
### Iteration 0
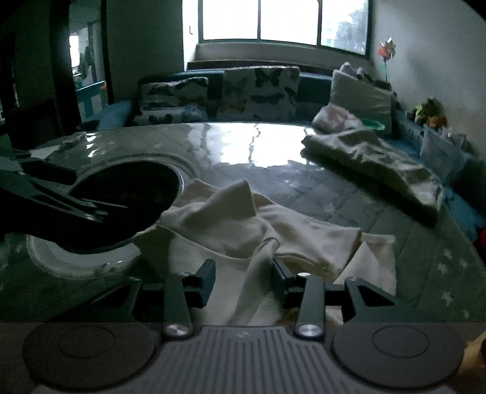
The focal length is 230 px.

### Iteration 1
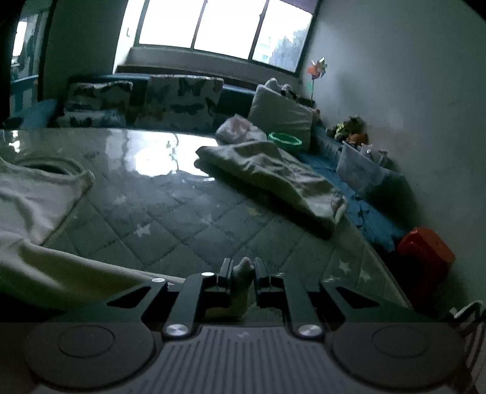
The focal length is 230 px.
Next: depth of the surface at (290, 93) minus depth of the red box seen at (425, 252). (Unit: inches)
Along the optical axis, the surface at (290, 93) is offset behind the red box seen at (425, 252) by 41.1 inches.
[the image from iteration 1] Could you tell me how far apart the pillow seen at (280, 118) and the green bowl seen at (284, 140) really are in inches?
The straight-line distance between the pillow seen at (280, 118) and the green bowl seen at (284, 140) is 9.9 inches.
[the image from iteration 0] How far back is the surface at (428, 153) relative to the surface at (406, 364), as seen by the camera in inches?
With the surface at (406, 364) set to zero depth, the surface at (428, 153) sits at 40.9 inches.
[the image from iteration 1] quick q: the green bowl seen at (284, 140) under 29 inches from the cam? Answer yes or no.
no
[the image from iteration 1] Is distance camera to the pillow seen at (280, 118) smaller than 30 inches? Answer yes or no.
no
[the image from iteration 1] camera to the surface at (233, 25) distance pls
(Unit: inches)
From where the picture was taken, the surface at (233, 25) is about 76.3 inches away.
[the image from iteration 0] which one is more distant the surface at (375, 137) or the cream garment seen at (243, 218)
Between the cream garment seen at (243, 218) and the surface at (375, 137), the one that lies farther from the camera is the surface at (375, 137).
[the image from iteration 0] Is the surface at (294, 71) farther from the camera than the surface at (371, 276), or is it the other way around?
Ranking the surface at (294, 71) and the surface at (371, 276) by depth, the farther comes out as the surface at (294, 71).
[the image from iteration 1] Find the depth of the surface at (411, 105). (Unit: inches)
Measured from the camera, the surface at (411, 105) is 42.9 inches away.
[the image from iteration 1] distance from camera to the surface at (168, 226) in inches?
Seen from the camera, the surface at (168, 226) lies at a depth of 10.3 inches.
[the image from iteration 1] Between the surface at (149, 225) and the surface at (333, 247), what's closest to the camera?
The surface at (149, 225) and the surface at (333, 247) differ in depth, and the closer of them is the surface at (149, 225).
